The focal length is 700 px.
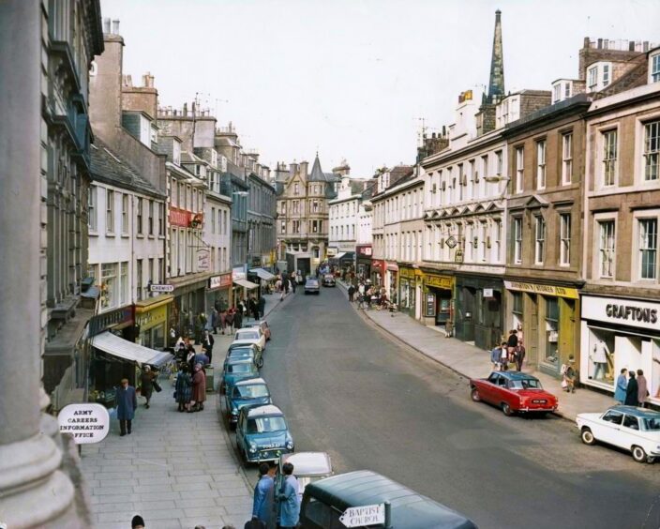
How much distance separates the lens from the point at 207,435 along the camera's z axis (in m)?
20.3

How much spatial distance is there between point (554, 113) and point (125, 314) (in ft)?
65.0

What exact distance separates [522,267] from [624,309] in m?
8.25

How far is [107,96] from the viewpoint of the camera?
3366cm

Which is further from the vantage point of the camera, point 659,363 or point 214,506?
point 659,363

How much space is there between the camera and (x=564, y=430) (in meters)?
20.7

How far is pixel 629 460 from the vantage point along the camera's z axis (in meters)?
17.5

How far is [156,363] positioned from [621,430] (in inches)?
551

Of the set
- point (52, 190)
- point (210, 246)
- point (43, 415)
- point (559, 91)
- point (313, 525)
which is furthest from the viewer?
point (210, 246)

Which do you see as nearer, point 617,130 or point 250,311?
point 617,130

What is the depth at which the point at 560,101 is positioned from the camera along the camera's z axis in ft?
96.8

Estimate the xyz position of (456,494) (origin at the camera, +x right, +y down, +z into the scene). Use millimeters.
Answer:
(2606, 4756, 14547)

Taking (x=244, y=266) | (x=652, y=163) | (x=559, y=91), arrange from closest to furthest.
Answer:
(x=652, y=163)
(x=559, y=91)
(x=244, y=266)

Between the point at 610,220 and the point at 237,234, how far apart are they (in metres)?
40.1

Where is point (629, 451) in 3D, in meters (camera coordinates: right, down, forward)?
(7.62, 4.76, 17.91)

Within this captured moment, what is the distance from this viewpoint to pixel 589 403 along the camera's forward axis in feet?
79.7

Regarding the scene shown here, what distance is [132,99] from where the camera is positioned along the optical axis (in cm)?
4009

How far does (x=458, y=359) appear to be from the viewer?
110 ft

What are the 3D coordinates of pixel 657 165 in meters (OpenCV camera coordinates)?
(11.10, -3.35, 23.84)

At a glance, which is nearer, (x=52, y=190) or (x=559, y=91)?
(x=52, y=190)

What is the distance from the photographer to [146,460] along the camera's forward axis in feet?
57.3

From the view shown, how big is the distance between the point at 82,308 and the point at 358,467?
9225 mm

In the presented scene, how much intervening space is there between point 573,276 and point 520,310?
18.2 feet
